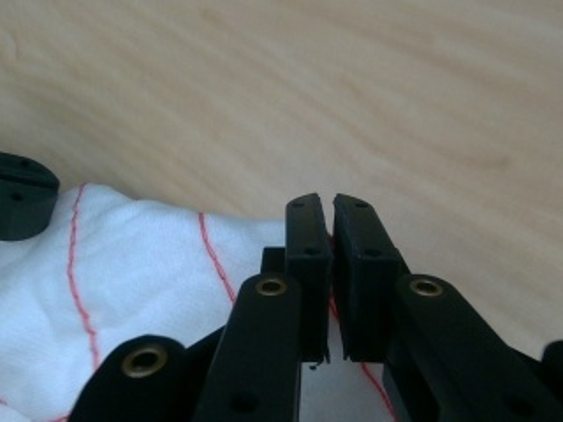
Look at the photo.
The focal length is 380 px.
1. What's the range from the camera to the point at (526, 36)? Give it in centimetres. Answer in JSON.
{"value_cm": 21.9}
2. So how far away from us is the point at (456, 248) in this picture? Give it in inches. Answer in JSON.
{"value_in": 6.3}
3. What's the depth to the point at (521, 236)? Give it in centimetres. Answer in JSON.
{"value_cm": 15.9}
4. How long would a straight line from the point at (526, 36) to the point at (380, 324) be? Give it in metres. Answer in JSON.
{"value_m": 0.226}
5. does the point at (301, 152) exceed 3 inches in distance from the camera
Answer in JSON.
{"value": true}
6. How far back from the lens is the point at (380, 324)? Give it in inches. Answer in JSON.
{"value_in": 3.0}
